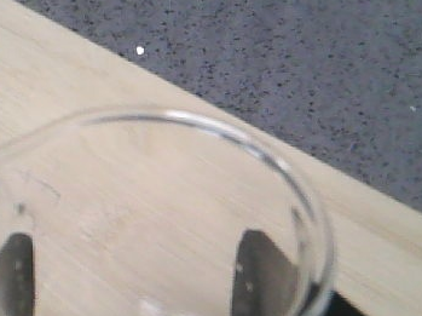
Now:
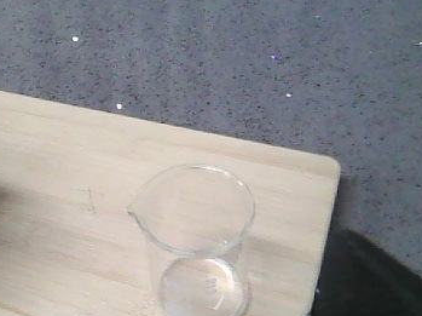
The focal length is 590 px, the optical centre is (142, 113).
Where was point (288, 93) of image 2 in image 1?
[413, 105]
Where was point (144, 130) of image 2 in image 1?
[164, 99]
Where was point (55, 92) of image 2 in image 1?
[52, 3]
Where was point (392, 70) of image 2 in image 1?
out of view
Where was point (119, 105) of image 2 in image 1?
[139, 49]
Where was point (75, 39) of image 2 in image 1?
out of view
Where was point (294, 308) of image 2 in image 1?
out of view
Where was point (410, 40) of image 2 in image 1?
out of view
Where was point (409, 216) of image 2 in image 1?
out of view
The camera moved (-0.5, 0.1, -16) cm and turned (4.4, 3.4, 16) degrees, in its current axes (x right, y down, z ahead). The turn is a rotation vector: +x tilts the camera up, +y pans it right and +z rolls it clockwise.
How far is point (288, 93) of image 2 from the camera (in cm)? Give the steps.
Same point in image 1: (413, 105)
Lens distortion: small
Without the rotation = (413, 105) rotated by (-4.4, -3.4, -16) degrees = (365, 82)
Shift in x = 365 - 288 = 77 px
Pixels from centre = 365 - 142 = 223 px
Depth = (focal length * move right - pixels from centre * move ahead) / shift = (590 * (-0.5) - 223 * (-16)) / 77 = (-295 - (-3568)) / 77 = 3273 / 77 = 42.5 cm
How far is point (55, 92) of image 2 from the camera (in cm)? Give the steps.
Same point in image 1: (52, 3)
Lens distortion: small
Without the rotation = (52, 3) rotated by (-4.4, -3.4, -16) degrees = (-3, 82)
Shift in x = -3 - 55 = -58 px
Pixels from centre = -3 - 142 = -145 px
Depth = (focal length * move right - pixels from centre * move ahead) / shift = (590 * (-0.5) - (-145) * (-16)) / (-58) = (-295 - 2320) / (-58) = -2615 / (-58) = 45.1 cm
